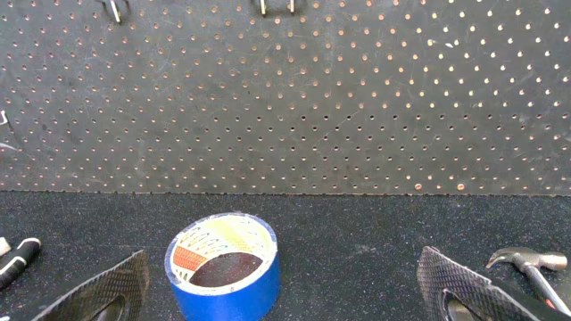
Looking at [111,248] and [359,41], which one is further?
[111,248]

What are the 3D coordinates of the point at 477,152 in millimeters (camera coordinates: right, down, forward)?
(221, -13, 331)

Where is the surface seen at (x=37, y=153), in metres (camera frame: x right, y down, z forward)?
(-0.332, -0.013, 0.390)

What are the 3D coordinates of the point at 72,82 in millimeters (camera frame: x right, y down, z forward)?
(-248, -95, 340)

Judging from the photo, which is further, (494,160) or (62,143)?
(62,143)

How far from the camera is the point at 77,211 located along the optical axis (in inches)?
14.56

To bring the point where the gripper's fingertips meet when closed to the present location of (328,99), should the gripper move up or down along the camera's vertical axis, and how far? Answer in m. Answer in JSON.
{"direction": "up", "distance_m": 0.101}

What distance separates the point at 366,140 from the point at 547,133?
0.193 meters

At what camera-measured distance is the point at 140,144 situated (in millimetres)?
368

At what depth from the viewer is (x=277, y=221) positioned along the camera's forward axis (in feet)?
1.103

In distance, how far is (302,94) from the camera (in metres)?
0.320

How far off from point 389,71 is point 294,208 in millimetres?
185

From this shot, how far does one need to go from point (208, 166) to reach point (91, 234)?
0.498 ft

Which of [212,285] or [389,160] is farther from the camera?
[389,160]

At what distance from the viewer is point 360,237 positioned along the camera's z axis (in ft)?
1.008

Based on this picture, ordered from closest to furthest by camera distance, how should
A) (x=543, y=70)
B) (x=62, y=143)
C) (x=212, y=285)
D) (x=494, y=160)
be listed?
1. (x=212, y=285)
2. (x=543, y=70)
3. (x=494, y=160)
4. (x=62, y=143)

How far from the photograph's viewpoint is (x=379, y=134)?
1.090 feet

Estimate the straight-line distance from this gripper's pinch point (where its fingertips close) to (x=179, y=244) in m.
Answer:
0.175

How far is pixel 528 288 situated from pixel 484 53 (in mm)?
219

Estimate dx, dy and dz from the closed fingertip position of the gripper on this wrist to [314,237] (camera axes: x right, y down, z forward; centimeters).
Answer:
(3.2, 4.9, 21.1)

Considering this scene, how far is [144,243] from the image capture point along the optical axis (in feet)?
1.036

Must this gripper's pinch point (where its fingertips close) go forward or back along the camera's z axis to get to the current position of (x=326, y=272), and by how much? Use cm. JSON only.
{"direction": "forward", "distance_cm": 17.3}

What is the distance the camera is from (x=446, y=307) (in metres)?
0.083

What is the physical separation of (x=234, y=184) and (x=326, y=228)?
133 millimetres

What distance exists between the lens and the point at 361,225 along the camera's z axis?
323 mm

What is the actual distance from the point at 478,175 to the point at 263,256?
0.268 metres

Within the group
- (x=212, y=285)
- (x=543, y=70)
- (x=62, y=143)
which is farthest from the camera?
(x=62, y=143)
